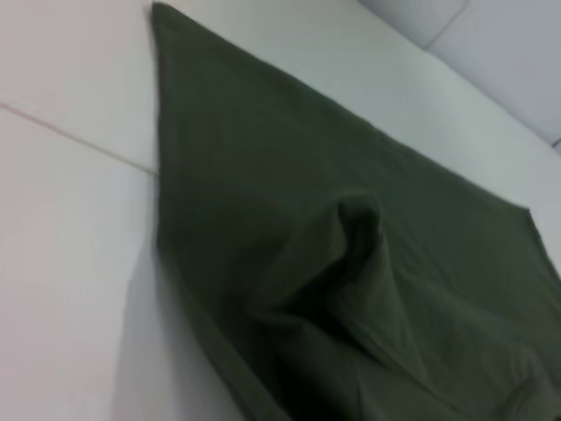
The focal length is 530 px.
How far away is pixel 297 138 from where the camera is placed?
428mm

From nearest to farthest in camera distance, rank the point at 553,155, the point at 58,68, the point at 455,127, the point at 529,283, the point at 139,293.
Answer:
the point at 139,293 → the point at 58,68 → the point at 529,283 → the point at 455,127 → the point at 553,155

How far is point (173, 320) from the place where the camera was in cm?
25.2

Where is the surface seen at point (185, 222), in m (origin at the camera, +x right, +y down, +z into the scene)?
(-0.049, 0.005, 0.293)

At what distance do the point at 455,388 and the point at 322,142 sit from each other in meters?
0.215

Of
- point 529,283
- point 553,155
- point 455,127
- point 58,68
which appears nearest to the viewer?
point 58,68

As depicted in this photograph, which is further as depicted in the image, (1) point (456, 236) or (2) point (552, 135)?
(2) point (552, 135)

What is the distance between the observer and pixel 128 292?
9.70 inches

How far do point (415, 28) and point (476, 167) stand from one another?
0.309m

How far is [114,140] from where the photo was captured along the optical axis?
0.301 metres

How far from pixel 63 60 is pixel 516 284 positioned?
1.475ft

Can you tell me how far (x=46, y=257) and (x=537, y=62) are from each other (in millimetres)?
958

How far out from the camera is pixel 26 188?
246mm

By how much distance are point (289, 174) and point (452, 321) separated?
0.538 ft

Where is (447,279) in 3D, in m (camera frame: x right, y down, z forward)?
(0.144, 0.054, 0.446)

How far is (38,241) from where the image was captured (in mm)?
233

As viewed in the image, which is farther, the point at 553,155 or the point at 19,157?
the point at 553,155

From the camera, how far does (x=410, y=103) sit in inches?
26.72

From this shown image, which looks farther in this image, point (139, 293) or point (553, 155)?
point (553, 155)

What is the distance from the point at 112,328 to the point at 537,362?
0.367m

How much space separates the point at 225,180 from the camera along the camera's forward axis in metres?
0.337

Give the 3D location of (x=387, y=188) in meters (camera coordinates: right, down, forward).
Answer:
(0.102, -0.023, 0.481)

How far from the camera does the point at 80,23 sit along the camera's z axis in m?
0.348
